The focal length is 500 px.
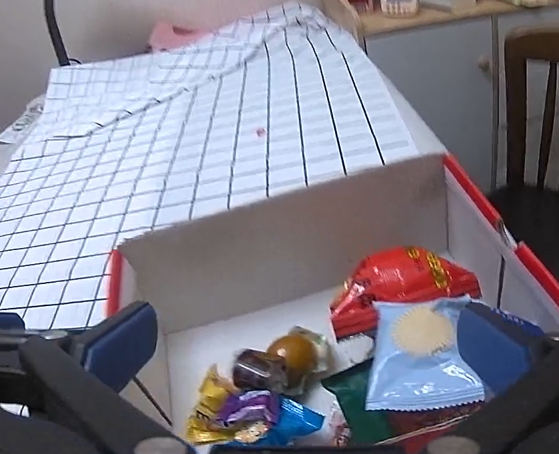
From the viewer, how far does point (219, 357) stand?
1.346ft

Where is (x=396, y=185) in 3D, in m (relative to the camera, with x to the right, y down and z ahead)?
(0.095, -0.033, 0.392)

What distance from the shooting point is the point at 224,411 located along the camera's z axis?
1.047 feet

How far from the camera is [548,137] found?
88.2cm

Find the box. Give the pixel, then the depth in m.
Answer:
(520, 259), 0.284 m

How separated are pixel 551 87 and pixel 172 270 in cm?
79.7

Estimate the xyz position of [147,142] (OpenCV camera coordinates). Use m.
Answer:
(-0.214, -0.134, 0.774)

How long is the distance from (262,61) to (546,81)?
0.578 metres

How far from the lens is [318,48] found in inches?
35.71

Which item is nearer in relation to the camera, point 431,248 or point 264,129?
point 431,248

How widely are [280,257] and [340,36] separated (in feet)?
2.165

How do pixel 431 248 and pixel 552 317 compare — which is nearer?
pixel 552 317

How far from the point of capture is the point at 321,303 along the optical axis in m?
0.433

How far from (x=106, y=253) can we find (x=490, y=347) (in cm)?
52.0

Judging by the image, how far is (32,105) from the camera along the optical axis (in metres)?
1.062

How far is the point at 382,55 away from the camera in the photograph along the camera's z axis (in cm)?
91.5

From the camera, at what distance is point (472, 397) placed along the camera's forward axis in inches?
8.93

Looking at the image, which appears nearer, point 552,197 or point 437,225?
point 437,225
